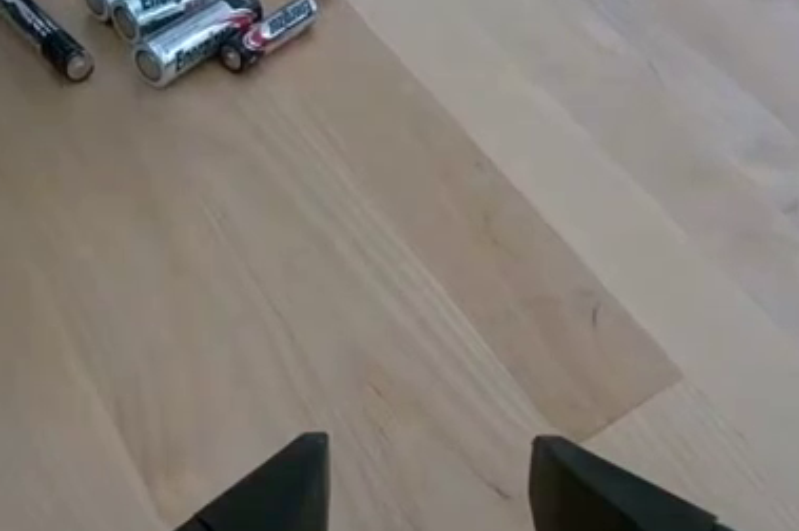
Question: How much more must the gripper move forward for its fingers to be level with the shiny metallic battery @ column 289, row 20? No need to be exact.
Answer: Something like 16 cm.

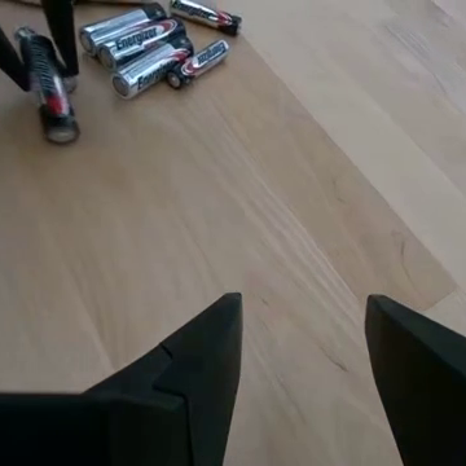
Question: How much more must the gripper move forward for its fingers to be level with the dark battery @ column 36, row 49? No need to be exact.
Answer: Something like 11 cm.

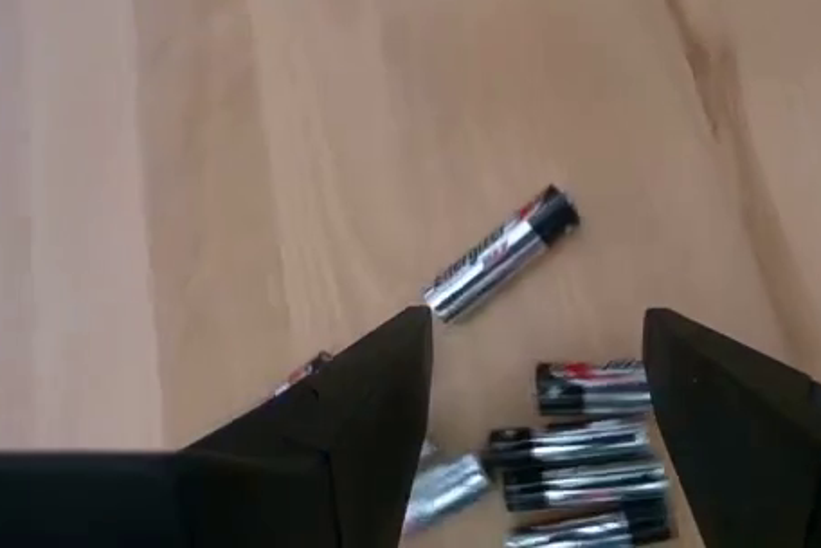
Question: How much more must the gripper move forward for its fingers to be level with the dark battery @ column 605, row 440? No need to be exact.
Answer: Something like 3 cm.

